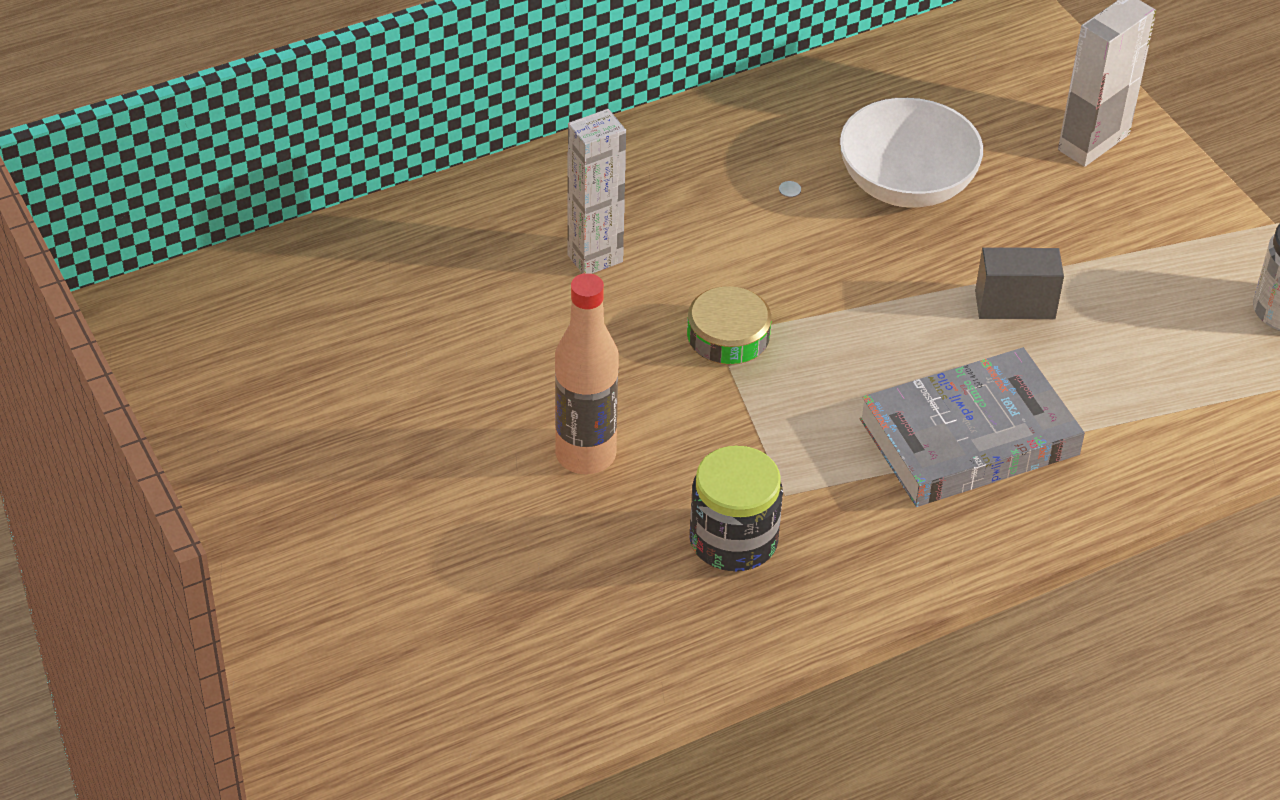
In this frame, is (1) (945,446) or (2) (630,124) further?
(2) (630,124)

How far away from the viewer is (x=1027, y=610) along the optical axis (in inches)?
141.63

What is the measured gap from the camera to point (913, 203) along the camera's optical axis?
8.941 feet

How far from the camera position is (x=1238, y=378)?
2.609 m

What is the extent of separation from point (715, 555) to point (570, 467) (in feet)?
0.609

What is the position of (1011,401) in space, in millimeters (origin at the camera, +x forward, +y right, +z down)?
(2536, 367, 1)

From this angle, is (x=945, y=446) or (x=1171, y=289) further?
(x=1171, y=289)

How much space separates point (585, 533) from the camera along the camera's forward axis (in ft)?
8.052

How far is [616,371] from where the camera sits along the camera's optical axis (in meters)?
2.426

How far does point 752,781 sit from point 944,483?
1.023 m

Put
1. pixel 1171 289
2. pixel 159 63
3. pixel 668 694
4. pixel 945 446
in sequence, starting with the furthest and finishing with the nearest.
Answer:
1. pixel 159 63
2. pixel 1171 289
3. pixel 945 446
4. pixel 668 694

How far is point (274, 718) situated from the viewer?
230.2cm

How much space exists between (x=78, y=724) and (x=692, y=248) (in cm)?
89.2

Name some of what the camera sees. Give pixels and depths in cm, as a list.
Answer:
- book [971, 426]: 251.3 cm

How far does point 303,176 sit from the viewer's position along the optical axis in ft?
8.868

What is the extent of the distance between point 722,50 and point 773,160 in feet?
0.498

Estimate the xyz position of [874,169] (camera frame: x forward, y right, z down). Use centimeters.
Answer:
(280.3, 25.6, -25.1)

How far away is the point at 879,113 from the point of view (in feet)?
9.228
